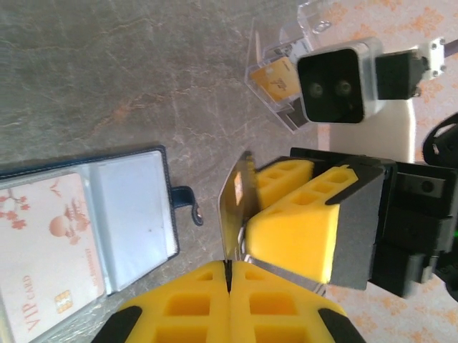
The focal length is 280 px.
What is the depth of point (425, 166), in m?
0.14
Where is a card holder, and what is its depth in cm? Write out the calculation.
Position in the image: (105, 206)
Opposite edges: (82, 159), (104, 296)
Size in pixels = sqrt((104 - 82)^2 + (296 - 159)^2) = 139 px
Actual size: about 9.5 cm
Distance = focal length * actual size / size in pixels = 280 * 9.5 / 139 = 19.1 cm
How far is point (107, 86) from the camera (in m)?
0.21
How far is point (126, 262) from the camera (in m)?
0.21
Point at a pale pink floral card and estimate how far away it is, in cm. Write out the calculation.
Position in the image: (50, 266)
Opposite edges: (30, 183), (58, 322)
Size in pixels = sqrt((58 - 30)^2 + (322 - 183)^2) = 142 px
Actual size: about 8.5 cm
Distance = focal length * actual size / size in pixels = 280 * 8.5 / 142 = 16.8 cm
